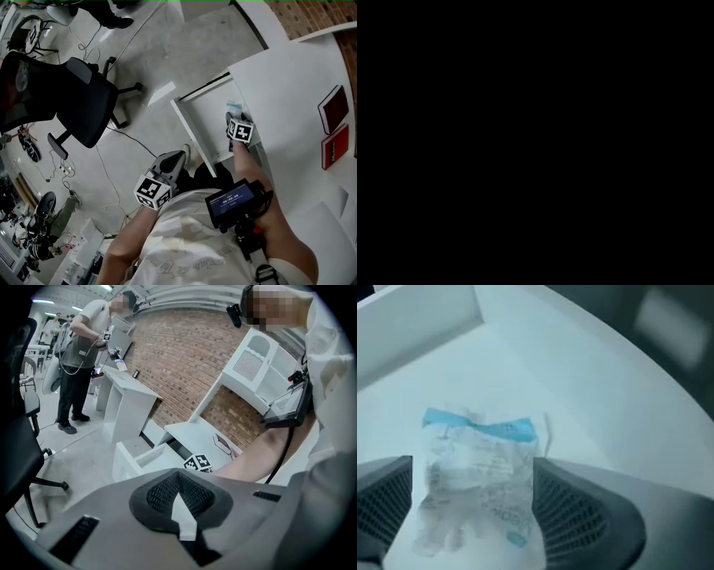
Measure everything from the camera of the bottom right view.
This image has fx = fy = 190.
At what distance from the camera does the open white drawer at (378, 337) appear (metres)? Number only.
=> 0.120
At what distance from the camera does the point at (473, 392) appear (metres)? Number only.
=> 0.162
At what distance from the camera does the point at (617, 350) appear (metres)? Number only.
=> 0.092
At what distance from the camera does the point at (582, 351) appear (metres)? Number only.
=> 0.107
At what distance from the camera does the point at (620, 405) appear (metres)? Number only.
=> 0.113
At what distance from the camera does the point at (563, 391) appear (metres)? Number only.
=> 0.152
